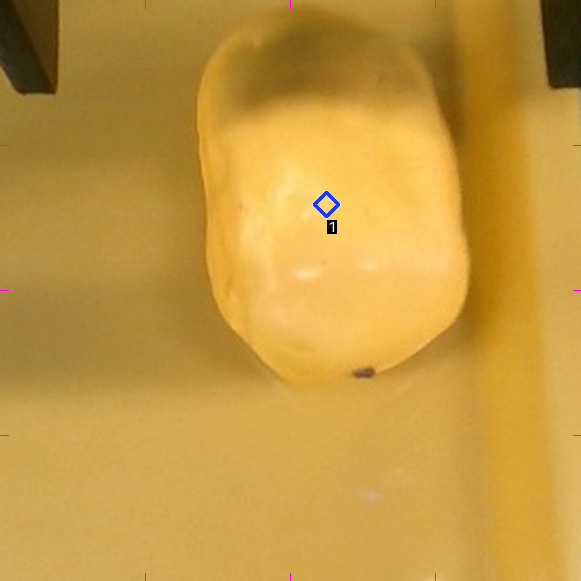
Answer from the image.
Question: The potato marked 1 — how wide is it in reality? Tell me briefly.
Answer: roughly 57 mm

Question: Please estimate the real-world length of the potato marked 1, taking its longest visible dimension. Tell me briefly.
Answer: Approximately 82 mm.

